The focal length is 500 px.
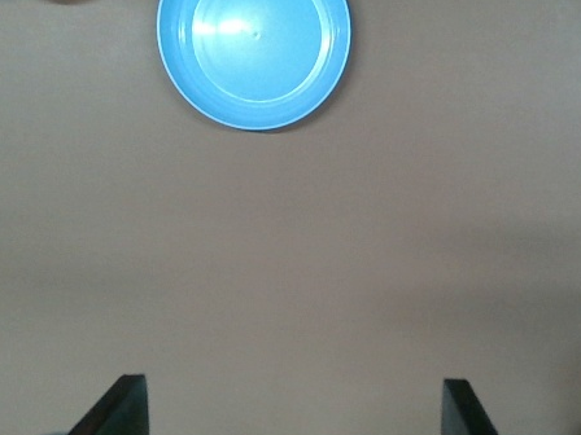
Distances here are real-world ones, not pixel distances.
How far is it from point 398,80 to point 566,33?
0.186m

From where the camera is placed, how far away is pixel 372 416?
0.628m

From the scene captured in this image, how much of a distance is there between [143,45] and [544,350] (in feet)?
1.918

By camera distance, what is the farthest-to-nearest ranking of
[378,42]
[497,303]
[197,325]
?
[197,325] > [497,303] > [378,42]

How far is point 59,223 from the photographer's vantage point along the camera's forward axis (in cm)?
60.4

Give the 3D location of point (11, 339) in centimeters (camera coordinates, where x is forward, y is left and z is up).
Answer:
(64.4, 34.1, -15.0)

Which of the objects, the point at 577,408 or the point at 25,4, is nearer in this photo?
the point at 25,4

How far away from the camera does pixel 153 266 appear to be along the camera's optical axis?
606mm

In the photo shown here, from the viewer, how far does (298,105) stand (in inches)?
21.09

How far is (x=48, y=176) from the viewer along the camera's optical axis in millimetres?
593

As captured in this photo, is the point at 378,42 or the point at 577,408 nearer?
the point at 378,42

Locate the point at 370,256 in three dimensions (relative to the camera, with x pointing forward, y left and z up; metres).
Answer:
(0.582, -0.094, -0.046)

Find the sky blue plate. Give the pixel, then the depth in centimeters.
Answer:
(254,27), 53.0 centimeters

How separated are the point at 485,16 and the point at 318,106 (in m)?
0.202

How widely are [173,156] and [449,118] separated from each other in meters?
0.311

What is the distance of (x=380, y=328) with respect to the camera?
600 mm

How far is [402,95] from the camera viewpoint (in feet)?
1.765

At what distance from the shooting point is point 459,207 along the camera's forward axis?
56.0cm
